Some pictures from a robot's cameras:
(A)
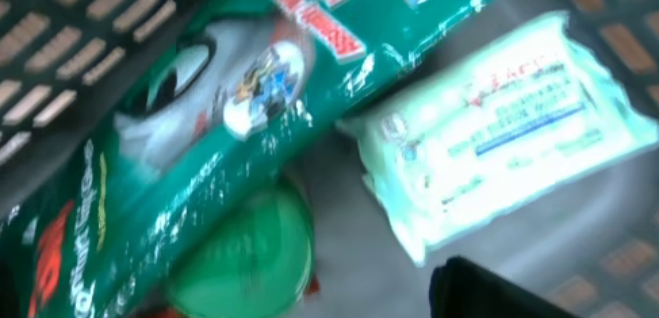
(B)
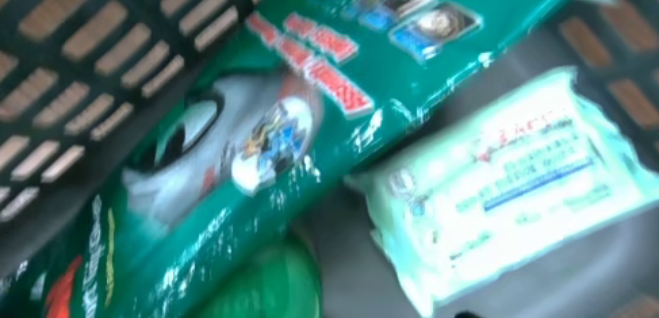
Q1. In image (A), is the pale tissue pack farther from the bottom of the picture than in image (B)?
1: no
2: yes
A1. 2

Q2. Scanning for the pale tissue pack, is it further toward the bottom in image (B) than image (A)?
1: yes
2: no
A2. 1

